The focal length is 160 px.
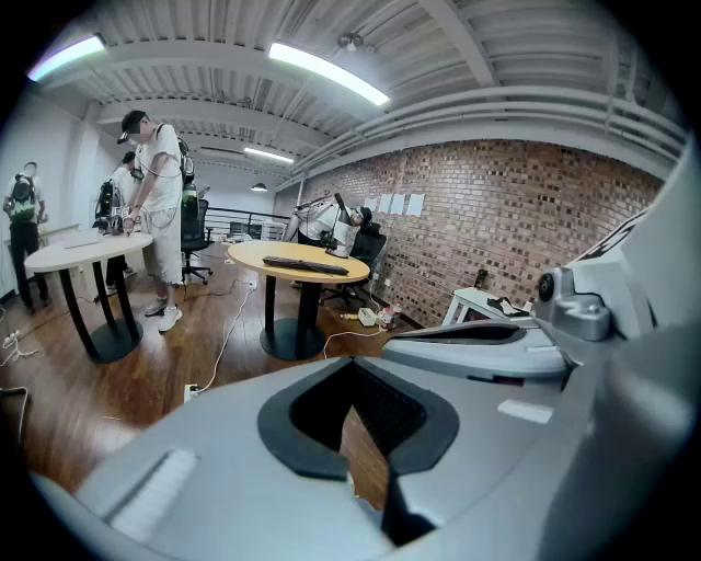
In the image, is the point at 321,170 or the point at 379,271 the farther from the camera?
the point at 321,170

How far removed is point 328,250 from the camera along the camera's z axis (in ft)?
4.690

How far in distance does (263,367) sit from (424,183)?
2588mm

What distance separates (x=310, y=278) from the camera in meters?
0.737

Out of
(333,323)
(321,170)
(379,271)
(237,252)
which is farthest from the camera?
(321,170)

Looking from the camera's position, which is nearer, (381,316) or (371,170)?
(381,316)

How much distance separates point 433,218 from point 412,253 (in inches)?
20.07

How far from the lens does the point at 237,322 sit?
4.470 feet

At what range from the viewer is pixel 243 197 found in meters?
4.607

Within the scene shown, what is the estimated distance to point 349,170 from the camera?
3.117m

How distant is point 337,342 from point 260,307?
0.953 m

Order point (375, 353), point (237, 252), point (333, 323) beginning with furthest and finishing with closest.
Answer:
point (333, 323) → point (375, 353) → point (237, 252)

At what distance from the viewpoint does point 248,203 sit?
4.772 meters

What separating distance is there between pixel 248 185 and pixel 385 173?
465.3 cm

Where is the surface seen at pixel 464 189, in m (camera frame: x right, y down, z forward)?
(1.271, -0.981, 1.470)

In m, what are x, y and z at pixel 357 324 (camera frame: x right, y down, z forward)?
(0.094, 0.527, 1.819)

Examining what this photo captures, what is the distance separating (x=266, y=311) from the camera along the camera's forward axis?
4.273ft

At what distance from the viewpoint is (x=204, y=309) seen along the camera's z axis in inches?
53.41

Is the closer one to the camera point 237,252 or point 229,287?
point 237,252

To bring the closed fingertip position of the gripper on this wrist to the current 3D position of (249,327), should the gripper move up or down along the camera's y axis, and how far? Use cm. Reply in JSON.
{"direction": "down", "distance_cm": 39.9}

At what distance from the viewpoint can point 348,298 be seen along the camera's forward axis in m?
2.387

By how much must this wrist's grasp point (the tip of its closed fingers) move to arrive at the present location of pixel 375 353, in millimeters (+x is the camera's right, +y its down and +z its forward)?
(229, 636, 1316)

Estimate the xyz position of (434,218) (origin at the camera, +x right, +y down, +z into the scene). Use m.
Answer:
(1.021, -0.717, 1.796)

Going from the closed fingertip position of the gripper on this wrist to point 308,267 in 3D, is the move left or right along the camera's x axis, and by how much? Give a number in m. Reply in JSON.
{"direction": "left", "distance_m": 0.213}

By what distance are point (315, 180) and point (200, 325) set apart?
4.687m

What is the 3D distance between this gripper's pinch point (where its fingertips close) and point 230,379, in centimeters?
121.5

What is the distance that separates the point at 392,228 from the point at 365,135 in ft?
5.536
